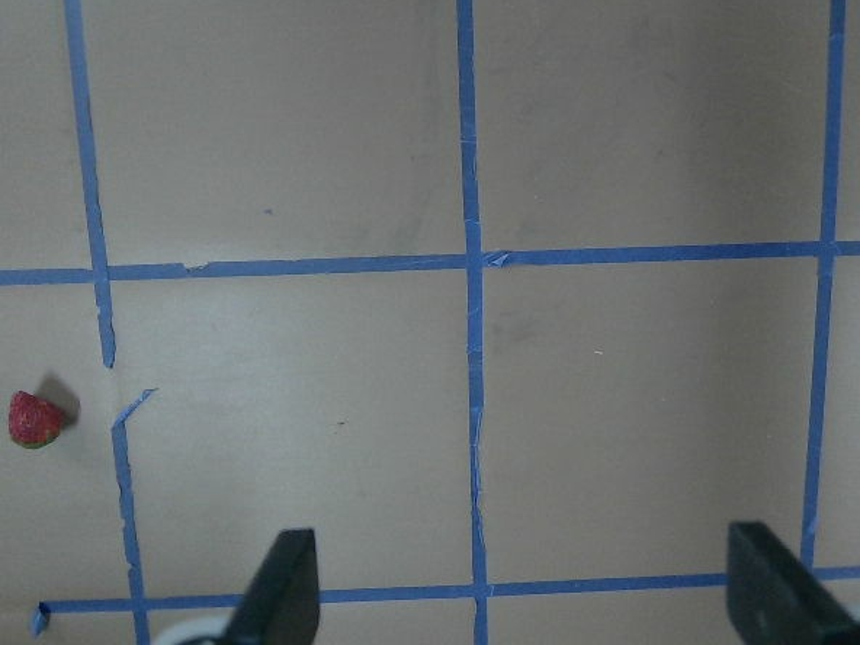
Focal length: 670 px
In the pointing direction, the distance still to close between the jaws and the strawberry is 0.259 metres.
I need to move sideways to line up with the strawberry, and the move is 0.287 metres left.
